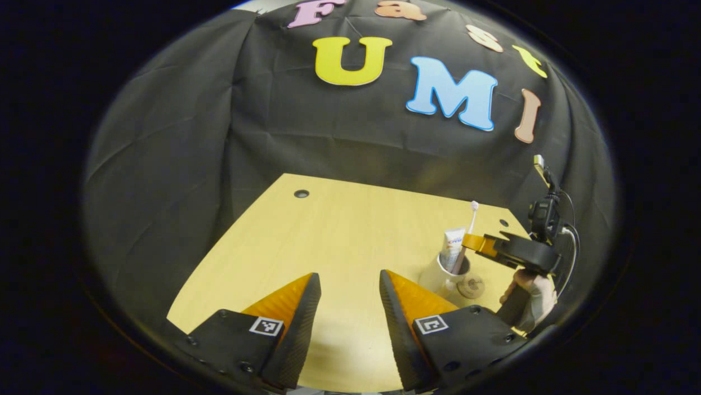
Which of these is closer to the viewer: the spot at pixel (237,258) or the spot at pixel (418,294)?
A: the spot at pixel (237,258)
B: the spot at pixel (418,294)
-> B
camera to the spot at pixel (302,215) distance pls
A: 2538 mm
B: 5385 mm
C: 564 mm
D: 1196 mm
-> C
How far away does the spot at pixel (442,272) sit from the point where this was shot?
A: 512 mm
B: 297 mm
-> B
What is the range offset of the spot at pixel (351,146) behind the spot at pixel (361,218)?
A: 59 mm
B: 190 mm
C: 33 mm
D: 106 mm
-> B
